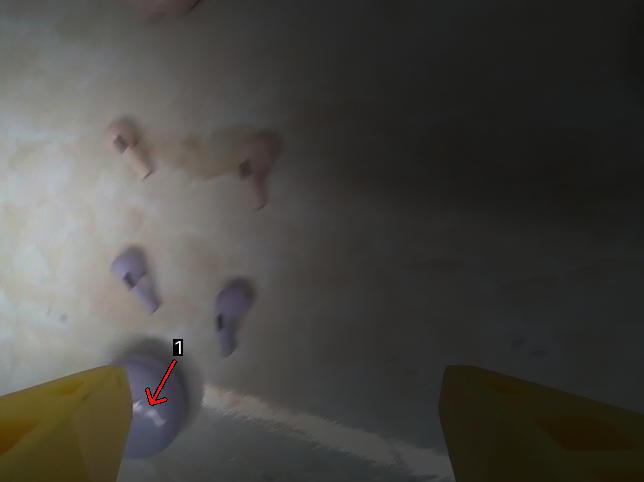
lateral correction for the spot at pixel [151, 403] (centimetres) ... left 6
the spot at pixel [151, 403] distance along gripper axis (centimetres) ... 9
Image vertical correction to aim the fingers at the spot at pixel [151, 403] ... down
